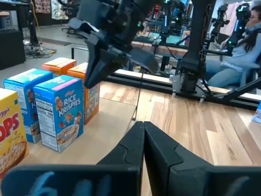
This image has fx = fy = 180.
> Could you estimate how far the shelf at (116, 117) is from the camera, in centimeters? Answer in JSON.
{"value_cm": 44.1}
> Distance between the shelf at (116, 117) and the surface at (61, 52) please
Use centimeters. Answer in JSON.
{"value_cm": 415.1}
> Is the surface at (179, 84) more remote from the camera than the surface at (233, 143)? Answer in JSON.
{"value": true}
> What's the camera's distance to the surface at (61, 52), in centimeters? Answer in JSON.
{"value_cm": 411.7}
